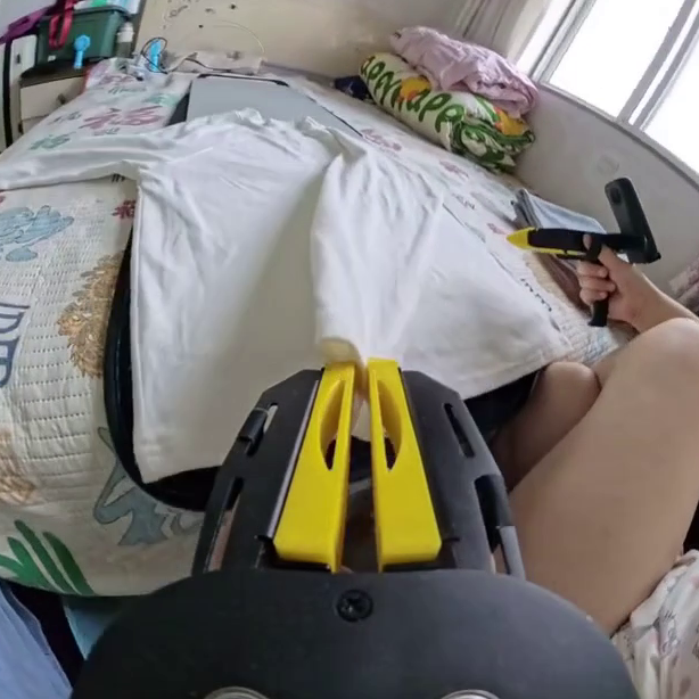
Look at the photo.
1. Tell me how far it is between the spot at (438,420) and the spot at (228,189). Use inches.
The estimated distance from the spot at (228,189) to the spot at (438,420) is 18.7 in.
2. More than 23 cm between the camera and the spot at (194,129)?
yes
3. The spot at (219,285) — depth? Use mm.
The spot at (219,285) is at a depth of 307 mm.
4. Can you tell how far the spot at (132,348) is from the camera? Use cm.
The camera sees the spot at (132,348) at a depth of 23.1 cm.
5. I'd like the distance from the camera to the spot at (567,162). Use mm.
Looking through the camera, the spot at (567,162) is about 1316 mm away.
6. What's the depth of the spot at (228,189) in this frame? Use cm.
The depth of the spot at (228,189) is 42.9 cm.
